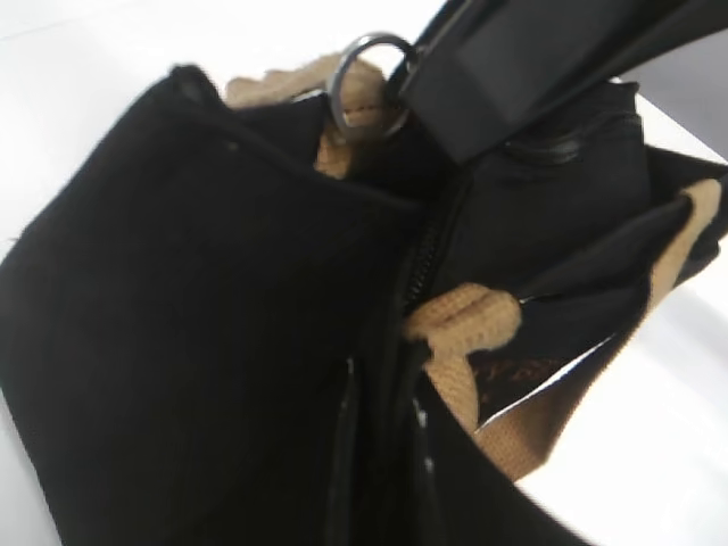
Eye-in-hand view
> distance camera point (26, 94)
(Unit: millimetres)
Roughly 318 millimetres from the viewpoint.
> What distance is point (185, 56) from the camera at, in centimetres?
About 36.5 centimetres.
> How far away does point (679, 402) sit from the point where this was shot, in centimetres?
I'd say 33.6 centimetres.
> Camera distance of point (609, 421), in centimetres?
Depth: 31.5 centimetres.
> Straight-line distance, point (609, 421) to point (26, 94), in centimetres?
Estimated: 37.5 centimetres.
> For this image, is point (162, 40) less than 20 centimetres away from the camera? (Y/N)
N
